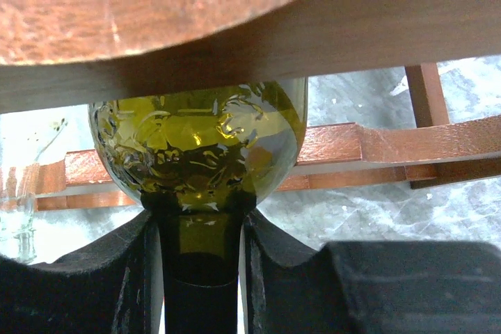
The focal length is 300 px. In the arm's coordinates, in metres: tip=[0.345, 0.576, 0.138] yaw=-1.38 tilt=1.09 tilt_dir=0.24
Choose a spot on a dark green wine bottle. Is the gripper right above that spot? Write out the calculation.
Dark green wine bottle: at (197, 147)
Spot straight below the gripper: (204, 203)
Error right in the picture: about 0.008 m, ignoring height (the point only appears left of the landing spot because of the viewpoint)
Error up in the picture: about 0.010 m
Picture right, in the arm's axes = (cos(yaw), sin(yaw)) = (cos(-1.38), sin(-1.38)) = (0.190, -0.982)
Picture up, in the arm's axes = (-sin(yaw), cos(yaw)) = (0.982, 0.190)
Move = error right * picture right + error up * picture up = 0.008 * (0.190, -0.982) + 0.010 * (0.982, 0.190) = (0.011, -0.006) m
New position = tip + move = (0.345, 0.576) + (0.011, -0.006) = (0.356, 0.570) m
Length of the move = sqrt(0.011^2 + (-0.006)^2) = 0.013 m
Lined up (within 0.02 m)? 0.013 < 0.02, so yes
